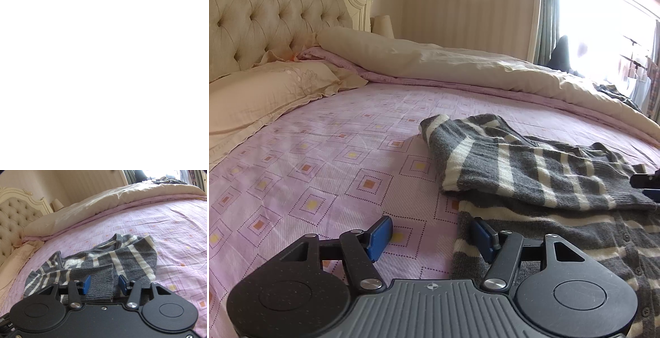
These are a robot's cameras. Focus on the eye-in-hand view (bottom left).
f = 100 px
the cardigan at (116,255) camera range: 0.201 meters.
camera-to-pixel (112,179) distance: 1.470 meters.
estimated depth of pixel (95,247): 0.272 meters.
farther item, pixel (88,188) vs pixel (49,208): Pixel (88,188).
lens-to-pixel (152,228) distance: 0.253 meters.
farther from lens, pixel (160,277) or pixel (166,227): Pixel (166,227).
